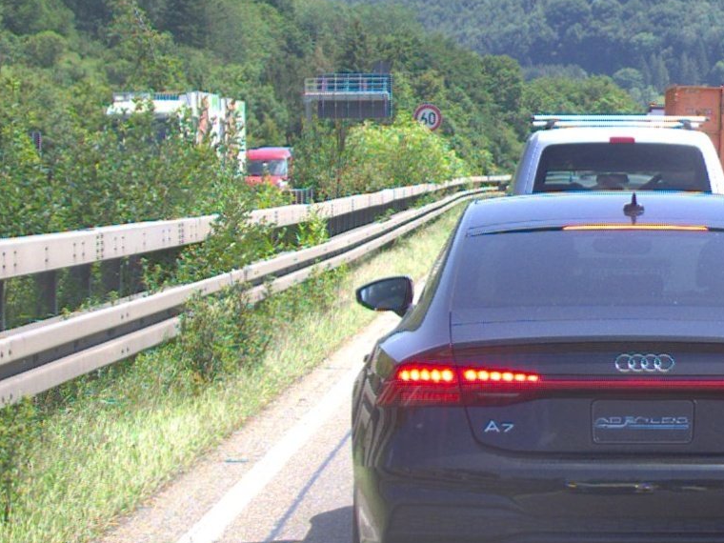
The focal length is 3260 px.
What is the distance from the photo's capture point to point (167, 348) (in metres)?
19.0

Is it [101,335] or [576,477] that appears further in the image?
[101,335]

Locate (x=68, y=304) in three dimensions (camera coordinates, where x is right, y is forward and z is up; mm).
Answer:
(-1623, 18195, -181)

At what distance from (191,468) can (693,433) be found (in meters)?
6.19

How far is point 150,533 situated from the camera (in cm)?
1372

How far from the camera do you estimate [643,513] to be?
9.63m

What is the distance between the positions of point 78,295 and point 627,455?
9.03 m

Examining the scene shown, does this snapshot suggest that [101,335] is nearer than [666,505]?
No

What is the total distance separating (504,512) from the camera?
31.5 feet

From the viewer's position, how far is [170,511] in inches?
568

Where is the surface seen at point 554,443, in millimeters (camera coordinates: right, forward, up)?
(573, 9677, -507)

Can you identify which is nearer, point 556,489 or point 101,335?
point 556,489

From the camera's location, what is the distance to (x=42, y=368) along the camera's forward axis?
15.2 m

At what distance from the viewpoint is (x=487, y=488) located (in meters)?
9.68

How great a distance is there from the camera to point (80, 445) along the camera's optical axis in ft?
50.0

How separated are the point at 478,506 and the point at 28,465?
3.26m

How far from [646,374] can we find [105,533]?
12.5 ft

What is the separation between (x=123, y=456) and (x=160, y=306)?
4.20 meters

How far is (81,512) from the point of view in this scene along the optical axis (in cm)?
1291

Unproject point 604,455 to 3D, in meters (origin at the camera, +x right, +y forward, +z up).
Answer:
(0.72, 9.73, -0.55)

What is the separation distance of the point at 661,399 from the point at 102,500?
418 cm
